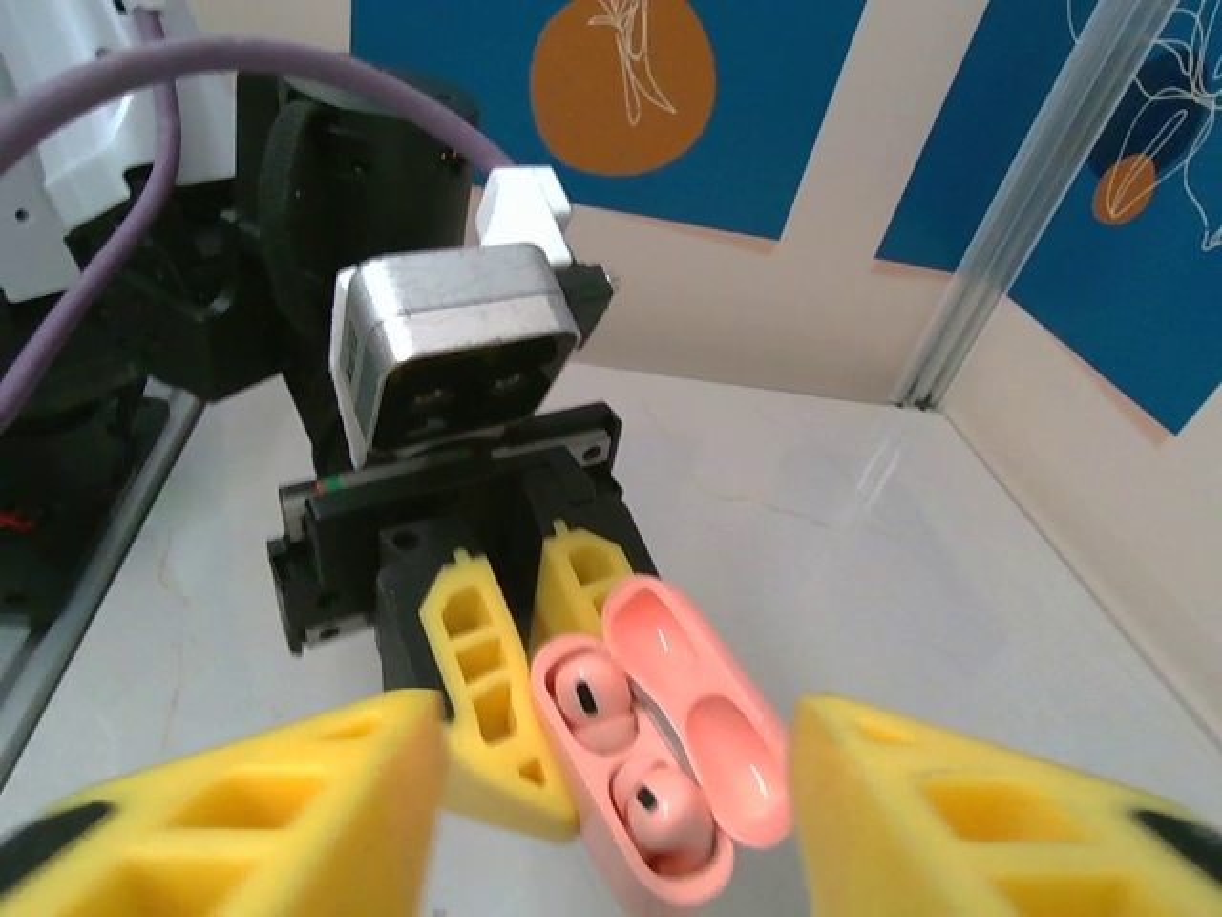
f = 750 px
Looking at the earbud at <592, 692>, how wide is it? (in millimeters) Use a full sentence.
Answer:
To fit around the earbud at <592, 692>, the fingers should spread 14 mm.
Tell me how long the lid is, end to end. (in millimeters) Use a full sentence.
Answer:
The estimated length of the lid is 57 mm.
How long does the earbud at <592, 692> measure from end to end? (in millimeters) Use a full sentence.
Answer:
The true length of the earbud at <592, 692>, not its pixel size, is 20 mm.
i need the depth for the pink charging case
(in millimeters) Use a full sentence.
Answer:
The estimated depth of the pink charging case from the camera is 160 mm.
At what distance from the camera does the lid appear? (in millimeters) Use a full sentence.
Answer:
The lid sits 146 mm from the camera.
